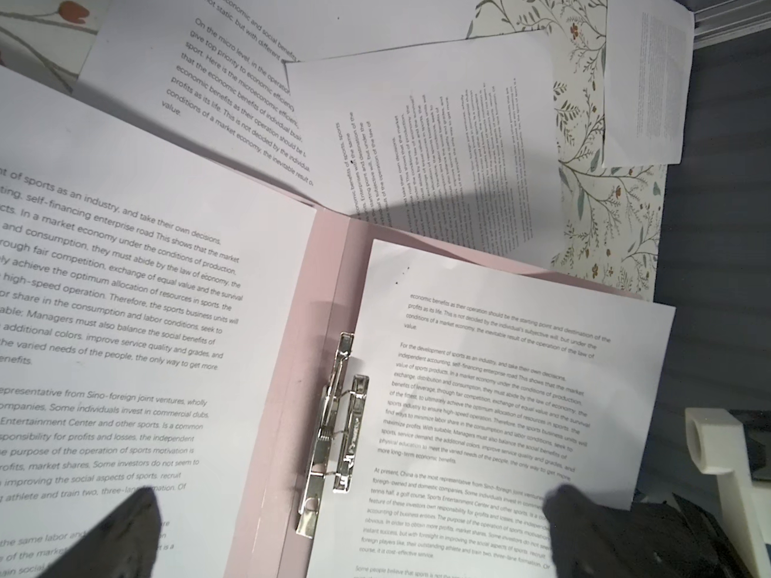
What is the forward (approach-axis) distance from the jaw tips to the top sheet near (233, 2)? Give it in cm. ~19.5 centimeters.
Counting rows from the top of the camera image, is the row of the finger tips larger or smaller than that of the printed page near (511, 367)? Larger.
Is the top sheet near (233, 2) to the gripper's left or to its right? Left.
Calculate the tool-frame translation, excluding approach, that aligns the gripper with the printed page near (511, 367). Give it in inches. Right 4.6 inches and down 3.6 inches.
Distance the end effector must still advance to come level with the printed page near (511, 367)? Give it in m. ~0.168 meters.
